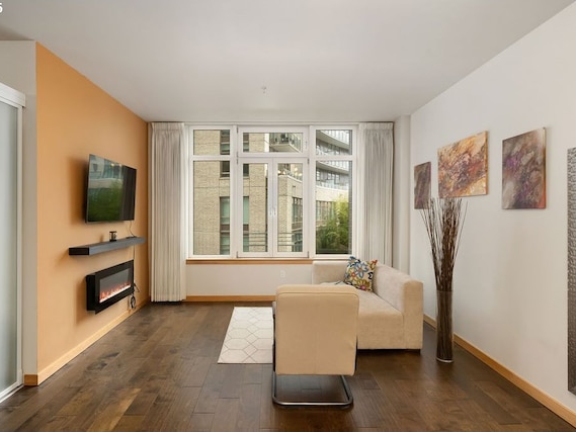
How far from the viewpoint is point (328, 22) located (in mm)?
2674

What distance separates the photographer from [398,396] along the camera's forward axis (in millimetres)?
2760

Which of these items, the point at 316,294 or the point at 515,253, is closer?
the point at 316,294

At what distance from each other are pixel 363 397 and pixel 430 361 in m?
1.05

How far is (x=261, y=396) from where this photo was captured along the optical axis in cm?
272

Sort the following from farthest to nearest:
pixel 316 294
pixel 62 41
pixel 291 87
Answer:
pixel 291 87
pixel 62 41
pixel 316 294

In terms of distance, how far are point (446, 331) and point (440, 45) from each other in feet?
8.30

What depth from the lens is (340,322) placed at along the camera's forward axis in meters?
2.51

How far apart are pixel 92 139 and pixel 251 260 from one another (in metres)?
2.83

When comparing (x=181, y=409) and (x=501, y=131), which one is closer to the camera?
(x=181, y=409)

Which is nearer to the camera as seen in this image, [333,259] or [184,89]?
[184,89]

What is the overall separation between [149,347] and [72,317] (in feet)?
2.62

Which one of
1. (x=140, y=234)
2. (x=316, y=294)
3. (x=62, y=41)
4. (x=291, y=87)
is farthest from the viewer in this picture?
(x=140, y=234)

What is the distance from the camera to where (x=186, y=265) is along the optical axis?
18.6 ft

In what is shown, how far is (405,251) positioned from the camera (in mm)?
5337

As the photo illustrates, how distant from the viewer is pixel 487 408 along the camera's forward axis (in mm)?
2586

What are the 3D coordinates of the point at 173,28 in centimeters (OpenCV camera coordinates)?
(-87, -143, 273)

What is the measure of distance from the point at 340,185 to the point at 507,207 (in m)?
3.00

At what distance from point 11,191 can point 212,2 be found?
6.94 feet

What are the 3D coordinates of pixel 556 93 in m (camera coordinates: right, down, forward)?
(1.89, -0.86, 2.60)

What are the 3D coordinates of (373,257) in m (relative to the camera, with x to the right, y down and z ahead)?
(1.31, 0.64, 5.62)

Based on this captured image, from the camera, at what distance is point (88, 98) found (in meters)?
3.77

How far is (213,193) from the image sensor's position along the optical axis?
5.80 meters
